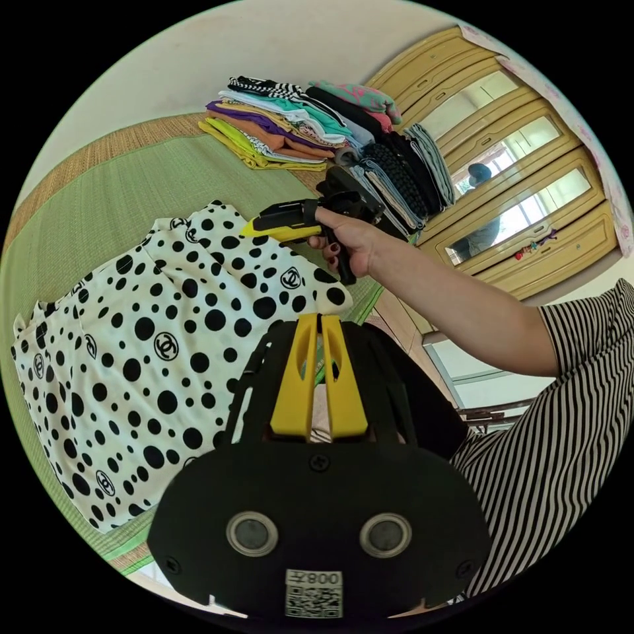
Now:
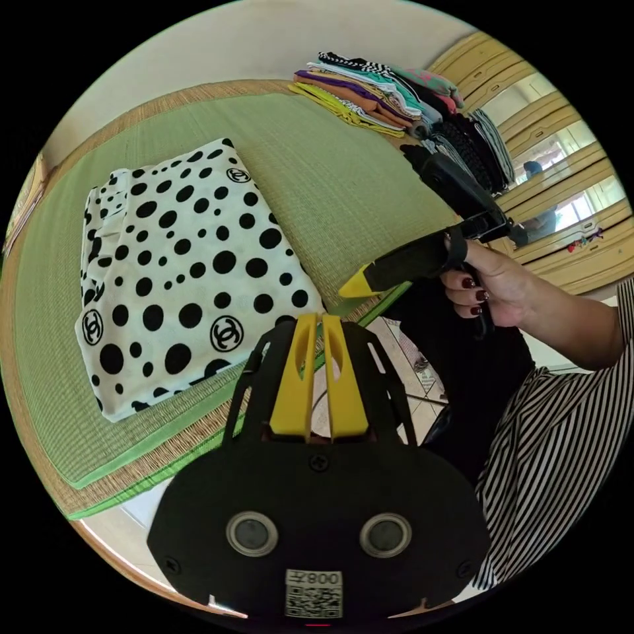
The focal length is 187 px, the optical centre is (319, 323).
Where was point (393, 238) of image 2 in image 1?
hidden
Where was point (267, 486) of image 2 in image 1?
on the gripper
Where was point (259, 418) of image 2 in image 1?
on the gripper
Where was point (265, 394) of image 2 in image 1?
on the gripper
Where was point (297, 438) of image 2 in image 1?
on the gripper
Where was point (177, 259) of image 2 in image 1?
[77, 420]
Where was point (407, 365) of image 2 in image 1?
hidden
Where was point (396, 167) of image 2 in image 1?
hidden
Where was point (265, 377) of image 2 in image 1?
on the gripper
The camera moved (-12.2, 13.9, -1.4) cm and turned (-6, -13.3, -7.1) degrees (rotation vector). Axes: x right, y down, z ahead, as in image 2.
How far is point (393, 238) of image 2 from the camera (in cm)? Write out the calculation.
In image 1: hidden, so can't triangulate
Depth ≈ 28.8 cm
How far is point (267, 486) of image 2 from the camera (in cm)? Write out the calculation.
In image 1: it moves with the camera, so can't triangulate
Depth ≈ 4.0 cm
